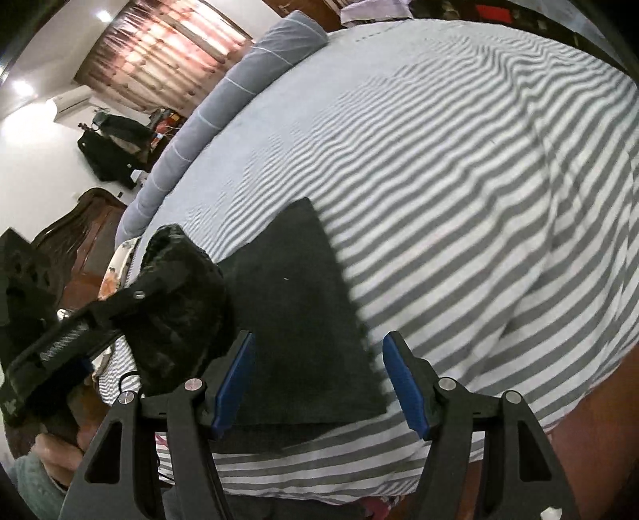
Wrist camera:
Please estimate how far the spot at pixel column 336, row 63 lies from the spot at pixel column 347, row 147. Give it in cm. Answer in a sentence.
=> The distance of the spot at pixel column 336, row 63 from the spot at pixel column 347, row 147 is about 40.7 centimeters.
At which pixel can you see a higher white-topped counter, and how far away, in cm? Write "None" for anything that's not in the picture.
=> None
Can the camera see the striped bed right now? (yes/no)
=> yes
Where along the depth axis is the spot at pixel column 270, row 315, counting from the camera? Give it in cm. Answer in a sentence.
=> The camera sees the spot at pixel column 270, row 315 at a depth of 20.0 centimeters.
